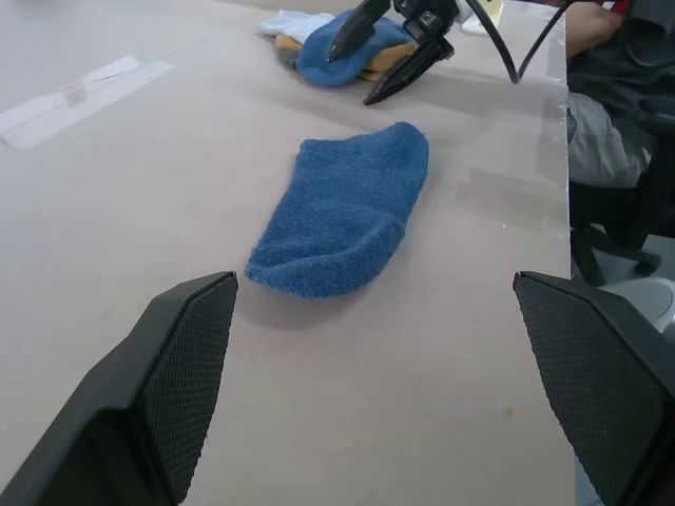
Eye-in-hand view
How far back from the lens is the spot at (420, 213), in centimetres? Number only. 26.9
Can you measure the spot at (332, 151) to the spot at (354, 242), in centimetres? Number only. 9.8
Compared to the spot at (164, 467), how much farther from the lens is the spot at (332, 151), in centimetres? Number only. 22.7
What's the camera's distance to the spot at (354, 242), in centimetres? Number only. 21.8
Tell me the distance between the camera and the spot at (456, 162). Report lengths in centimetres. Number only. 31.3
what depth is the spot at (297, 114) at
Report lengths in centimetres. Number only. 35.3
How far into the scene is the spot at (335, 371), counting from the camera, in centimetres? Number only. 18.2
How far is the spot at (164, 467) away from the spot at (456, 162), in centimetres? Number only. 29.4
